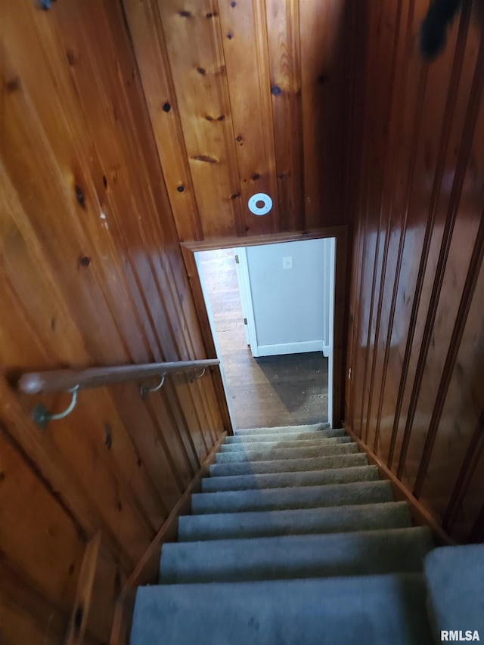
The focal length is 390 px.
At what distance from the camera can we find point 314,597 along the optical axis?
1178 mm

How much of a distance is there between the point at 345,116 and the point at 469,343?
1340 millimetres

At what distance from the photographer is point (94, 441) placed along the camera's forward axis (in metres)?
1.13

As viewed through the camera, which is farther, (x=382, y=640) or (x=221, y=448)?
(x=221, y=448)

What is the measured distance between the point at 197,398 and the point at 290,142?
1.60m

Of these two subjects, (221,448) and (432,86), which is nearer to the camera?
(432,86)

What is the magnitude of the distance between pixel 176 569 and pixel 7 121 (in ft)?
5.21

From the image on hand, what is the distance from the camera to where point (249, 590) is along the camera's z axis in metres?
1.22

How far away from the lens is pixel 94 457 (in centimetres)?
113

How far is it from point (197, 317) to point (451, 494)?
1.79m

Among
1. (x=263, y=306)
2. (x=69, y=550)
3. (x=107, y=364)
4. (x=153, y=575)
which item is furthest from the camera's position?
(x=263, y=306)

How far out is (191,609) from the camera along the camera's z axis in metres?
1.21

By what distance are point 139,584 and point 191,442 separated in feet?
2.96

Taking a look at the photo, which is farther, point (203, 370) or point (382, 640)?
point (203, 370)

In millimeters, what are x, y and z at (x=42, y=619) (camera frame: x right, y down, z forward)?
(-454, 676, 877)

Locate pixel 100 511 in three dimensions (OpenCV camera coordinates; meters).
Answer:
(-0.42, 0.57, 1.16)

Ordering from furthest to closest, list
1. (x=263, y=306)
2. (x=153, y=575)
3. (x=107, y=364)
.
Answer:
1. (x=263, y=306)
2. (x=153, y=575)
3. (x=107, y=364)

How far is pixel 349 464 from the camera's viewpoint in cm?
242

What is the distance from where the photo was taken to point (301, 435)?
3.20 metres

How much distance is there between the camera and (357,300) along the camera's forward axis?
232cm

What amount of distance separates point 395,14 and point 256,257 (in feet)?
8.56

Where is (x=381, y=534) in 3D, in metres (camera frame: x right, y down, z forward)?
(0.54, 0.82, 1.49)

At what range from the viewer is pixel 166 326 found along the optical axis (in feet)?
6.34
